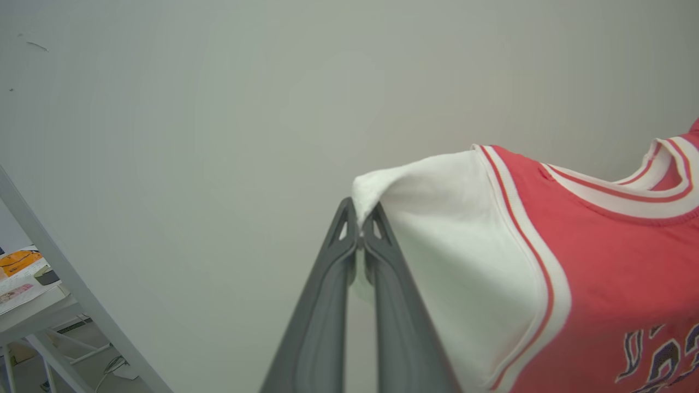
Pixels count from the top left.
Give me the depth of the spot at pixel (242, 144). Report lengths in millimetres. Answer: approximately 322 millimetres
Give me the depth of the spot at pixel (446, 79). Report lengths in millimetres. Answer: approximately 328 millimetres
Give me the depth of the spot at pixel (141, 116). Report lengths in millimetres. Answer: approximately 301 millimetres
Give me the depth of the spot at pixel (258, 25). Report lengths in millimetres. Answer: approximately 292 millimetres
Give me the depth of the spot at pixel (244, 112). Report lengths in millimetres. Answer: approximately 313 millimetres
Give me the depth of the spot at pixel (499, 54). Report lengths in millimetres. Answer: approximately 327 millimetres
